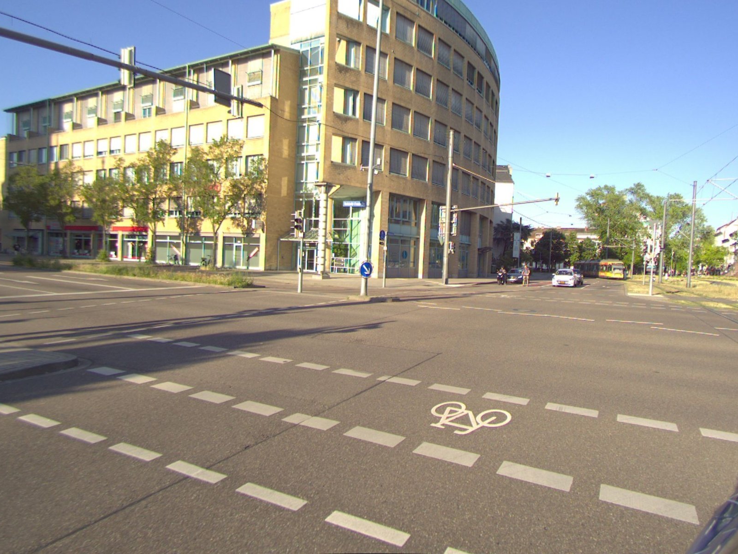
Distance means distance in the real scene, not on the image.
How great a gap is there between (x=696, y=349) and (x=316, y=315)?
8260 mm

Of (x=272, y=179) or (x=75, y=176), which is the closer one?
(x=272, y=179)

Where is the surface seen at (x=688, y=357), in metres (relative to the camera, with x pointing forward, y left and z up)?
(7.72, -5.42, -1.32)

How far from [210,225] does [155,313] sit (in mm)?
35640

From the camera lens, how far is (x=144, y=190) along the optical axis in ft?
138

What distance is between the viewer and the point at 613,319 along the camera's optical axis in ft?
42.5

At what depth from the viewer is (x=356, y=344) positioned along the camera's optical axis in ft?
27.2

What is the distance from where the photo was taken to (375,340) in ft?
28.7

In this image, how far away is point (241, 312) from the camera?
40.1 ft

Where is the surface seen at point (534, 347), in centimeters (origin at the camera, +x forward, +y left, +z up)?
(829, -301, -123)

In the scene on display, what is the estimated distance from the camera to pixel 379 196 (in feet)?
120

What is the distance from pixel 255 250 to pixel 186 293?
32.5 metres

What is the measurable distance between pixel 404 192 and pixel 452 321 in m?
28.2

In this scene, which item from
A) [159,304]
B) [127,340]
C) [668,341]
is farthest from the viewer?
[159,304]

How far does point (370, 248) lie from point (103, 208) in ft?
95.0

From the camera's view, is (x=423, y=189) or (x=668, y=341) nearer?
(x=668, y=341)

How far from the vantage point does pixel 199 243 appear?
49128 millimetres

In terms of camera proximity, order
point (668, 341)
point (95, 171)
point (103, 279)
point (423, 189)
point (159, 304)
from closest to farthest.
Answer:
point (668, 341) < point (159, 304) < point (103, 279) < point (423, 189) < point (95, 171)

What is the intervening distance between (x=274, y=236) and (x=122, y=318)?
32431 millimetres

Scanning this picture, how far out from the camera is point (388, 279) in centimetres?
3395

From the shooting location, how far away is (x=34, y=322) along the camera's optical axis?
33.1 feet

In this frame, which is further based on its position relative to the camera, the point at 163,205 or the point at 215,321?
the point at 163,205

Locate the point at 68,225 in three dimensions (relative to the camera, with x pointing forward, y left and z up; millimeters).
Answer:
(58219, 37862, 6330)
